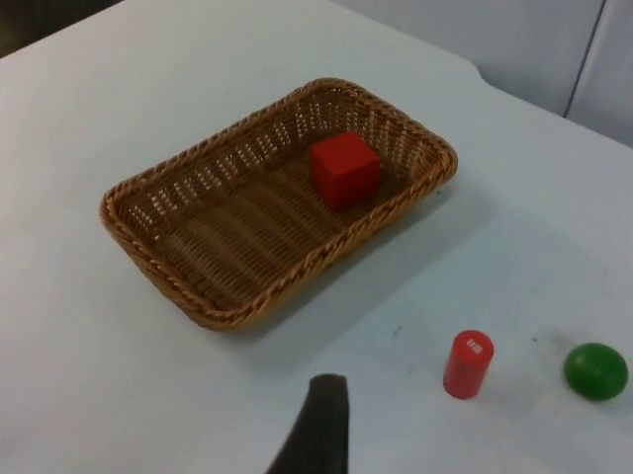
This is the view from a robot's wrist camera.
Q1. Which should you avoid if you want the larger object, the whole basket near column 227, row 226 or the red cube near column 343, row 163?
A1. the red cube

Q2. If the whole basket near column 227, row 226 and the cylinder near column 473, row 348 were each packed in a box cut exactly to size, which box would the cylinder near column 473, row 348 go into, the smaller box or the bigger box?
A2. the smaller box

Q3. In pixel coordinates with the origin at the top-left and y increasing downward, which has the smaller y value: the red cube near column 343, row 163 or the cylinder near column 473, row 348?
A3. the red cube

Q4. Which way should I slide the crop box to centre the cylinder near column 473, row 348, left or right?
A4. right

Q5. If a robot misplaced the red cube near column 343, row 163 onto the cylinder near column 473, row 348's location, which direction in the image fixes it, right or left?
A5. left

